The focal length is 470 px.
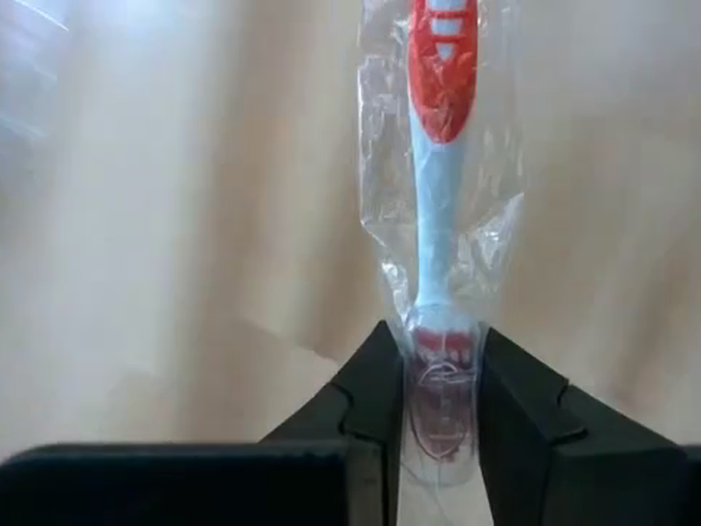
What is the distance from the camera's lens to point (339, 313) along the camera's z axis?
0.181 m

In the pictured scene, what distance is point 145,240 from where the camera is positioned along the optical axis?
21.1 centimetres

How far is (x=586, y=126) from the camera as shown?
0.463ft

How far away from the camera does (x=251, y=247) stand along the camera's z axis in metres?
0.191

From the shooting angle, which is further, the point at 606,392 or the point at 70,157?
the point at 70,157

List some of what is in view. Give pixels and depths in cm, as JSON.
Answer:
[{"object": "wrapped toothbrush", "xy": [434, 192], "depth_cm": 8.7}]

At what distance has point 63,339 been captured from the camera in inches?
9.34

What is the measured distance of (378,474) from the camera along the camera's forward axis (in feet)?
0.186

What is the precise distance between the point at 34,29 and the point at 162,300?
0.131 m

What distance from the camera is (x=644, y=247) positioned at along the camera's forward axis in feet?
0.457

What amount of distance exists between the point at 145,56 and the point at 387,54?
0.105 m

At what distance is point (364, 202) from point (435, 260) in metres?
0.082

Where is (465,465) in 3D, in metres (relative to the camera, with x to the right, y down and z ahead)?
(0.025, 0.044, 0.100)

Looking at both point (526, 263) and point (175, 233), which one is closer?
point (526, 263)

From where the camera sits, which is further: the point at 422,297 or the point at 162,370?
the point at 162,370

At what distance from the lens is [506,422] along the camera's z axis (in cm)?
6.9

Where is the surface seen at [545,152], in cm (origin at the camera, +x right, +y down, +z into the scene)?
(6.2, -3.5, 14.7)

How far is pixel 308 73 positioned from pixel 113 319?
0.142 meters
